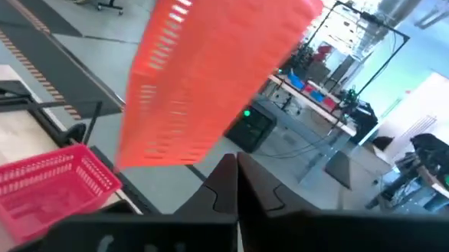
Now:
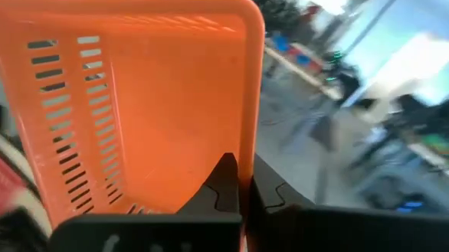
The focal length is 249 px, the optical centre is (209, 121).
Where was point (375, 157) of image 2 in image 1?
[395, 196]
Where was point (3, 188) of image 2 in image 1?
[105, 190]
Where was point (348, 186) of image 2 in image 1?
hidden
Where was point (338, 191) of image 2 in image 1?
hidden
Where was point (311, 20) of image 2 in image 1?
[325, 59]
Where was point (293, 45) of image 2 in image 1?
[307, 82]
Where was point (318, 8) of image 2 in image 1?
[331, 47]
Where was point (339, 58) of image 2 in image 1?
[355, 96]
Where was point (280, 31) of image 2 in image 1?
[294, 69]
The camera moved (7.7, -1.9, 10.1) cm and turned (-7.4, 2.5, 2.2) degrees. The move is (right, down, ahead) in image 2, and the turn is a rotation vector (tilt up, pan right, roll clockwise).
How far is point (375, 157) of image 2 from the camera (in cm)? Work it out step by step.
In image 1: (395, 196)
Lens distortion: small
Corrected for the turn = (395, 196) rotated by (7.4, -2.5, -2.2) degrees = (376, 154)
Parallax in y = 154 − 157 = -3 px, too small to triangulate
Estimated depth ≈ 315.2 cm
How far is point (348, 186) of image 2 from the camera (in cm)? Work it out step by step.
In image 1: hidden, so can't triangulate
Estimated depth ≈ 301.0 cm
